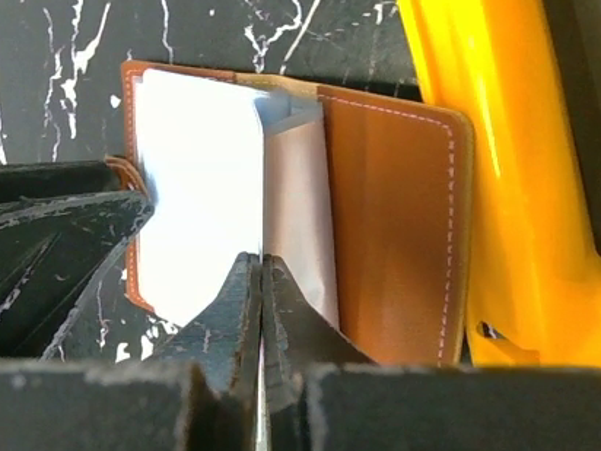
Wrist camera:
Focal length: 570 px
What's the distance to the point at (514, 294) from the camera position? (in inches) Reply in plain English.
The camera is separated from the point at (514, 294) by 5 in.

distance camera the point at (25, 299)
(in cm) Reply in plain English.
The point at (25, 299) sits 18 cm from the camera.

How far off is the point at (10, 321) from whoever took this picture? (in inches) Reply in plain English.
The camera sees the point at (10, 321) at a depth of 7 in.

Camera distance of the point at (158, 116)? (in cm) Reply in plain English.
From the lens, the point at (158, 116) is about 21 cm away.

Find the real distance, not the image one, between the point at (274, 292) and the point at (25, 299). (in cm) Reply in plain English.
Straight-line distance, the point at (274, 292) to the point at (25, 299): 11 cm.

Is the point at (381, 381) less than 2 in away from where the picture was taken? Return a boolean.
True

